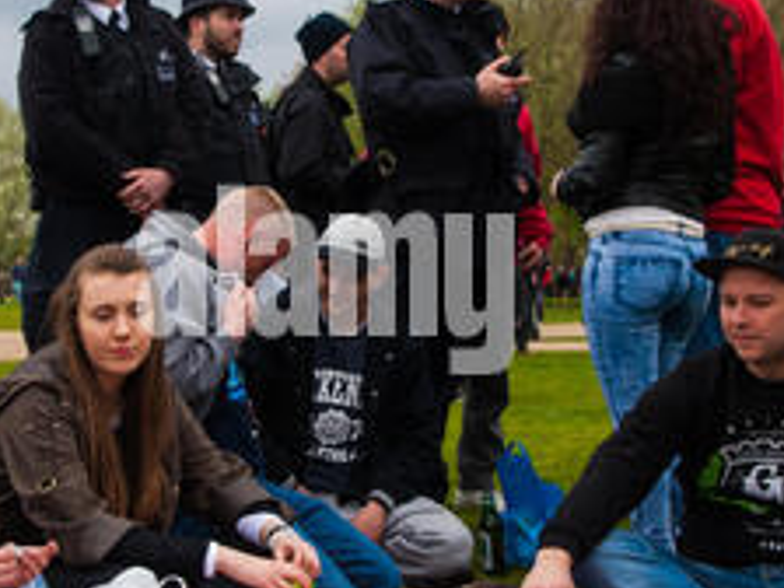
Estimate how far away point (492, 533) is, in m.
5.11
